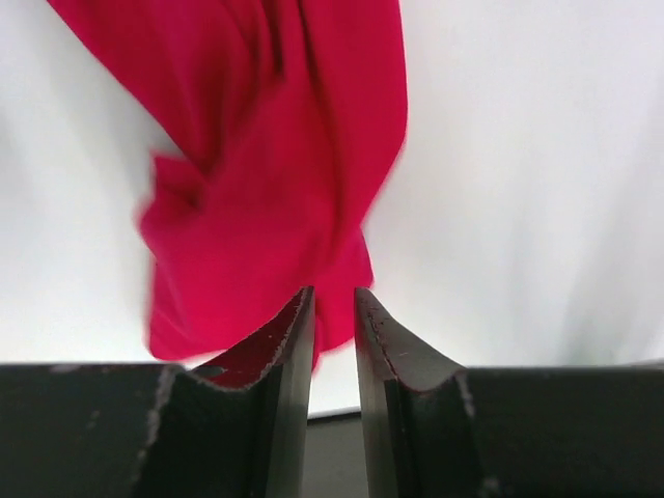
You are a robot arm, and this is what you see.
If I'm looking through this camera, how far away is the spot at [462, 131] (cm)? Round it. Say it as you would aloud.
Answer: twenty-three centimetres
Depth of the spot at [120, 176] from the viewer (cm)? Round it. Say it as you would aloud.
Answer: twenty-one centimetres
For this image, is the camera closer to the spot at [344, 36] or not, when compared with the spot at [550, 93]? Yes or no?
Answer: yes
What's the camera's distance to the spot at [489, 37] (cm)? Round it. Say it as you would aloud.
Answer: twenty-one centimetres
How far from the camera would you say the spot at [323, 219] is (cm)? Round it. Say it as you would aloud.
Answer: twenty-one centimetres
Compute the depth of the spot at [299, 133] in camera coordinates. Report lengths in cm. Round it. Say it as you would aloud.
Answer: twenty centimetres
In three-dimensional space, how far apart are the spot at [550, 93] and the spot at [489, 37] (cm)? Round it. Say it as you would aloud.
Answer: five centimetres
